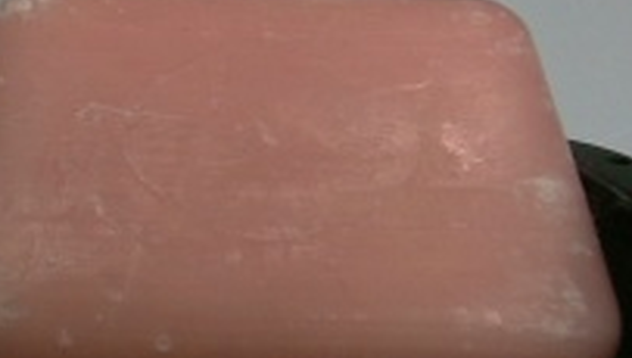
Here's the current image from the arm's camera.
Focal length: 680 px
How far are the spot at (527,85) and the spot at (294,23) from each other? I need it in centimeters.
Around 3.0 cm.

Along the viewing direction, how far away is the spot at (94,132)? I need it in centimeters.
The camera is 7.5 cm from the spot at (94,132).

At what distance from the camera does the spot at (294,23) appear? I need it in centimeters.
Roughly 8.7 cm.

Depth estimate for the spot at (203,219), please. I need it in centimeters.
That's 7.3 cm.

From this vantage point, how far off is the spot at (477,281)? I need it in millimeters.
Depth: 77 mm.

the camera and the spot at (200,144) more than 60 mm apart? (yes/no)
yes

